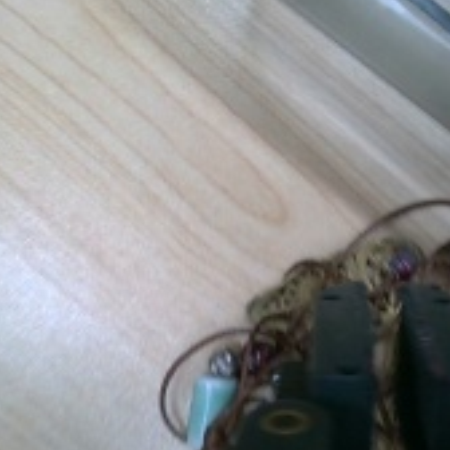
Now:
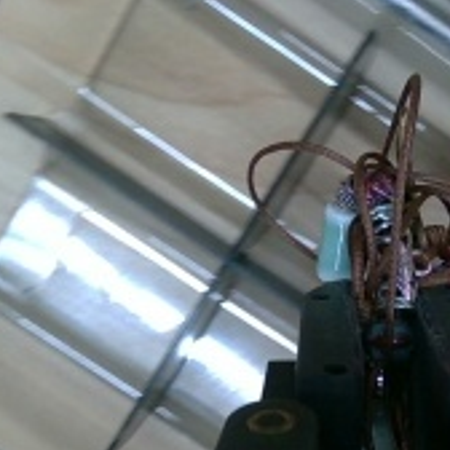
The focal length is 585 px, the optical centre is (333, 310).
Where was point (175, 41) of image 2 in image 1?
out of view
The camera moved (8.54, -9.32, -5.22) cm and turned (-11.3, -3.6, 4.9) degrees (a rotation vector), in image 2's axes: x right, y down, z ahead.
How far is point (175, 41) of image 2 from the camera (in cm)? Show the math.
Same point in image 1: out of view, so can't triangulate
Depth by eye ≈ 14.9 cm
